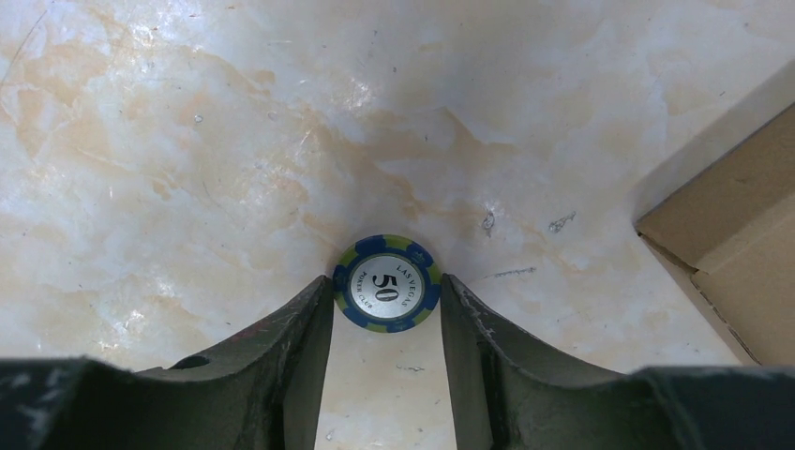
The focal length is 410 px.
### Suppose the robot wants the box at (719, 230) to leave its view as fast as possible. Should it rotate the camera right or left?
left

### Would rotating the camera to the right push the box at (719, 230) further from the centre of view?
no

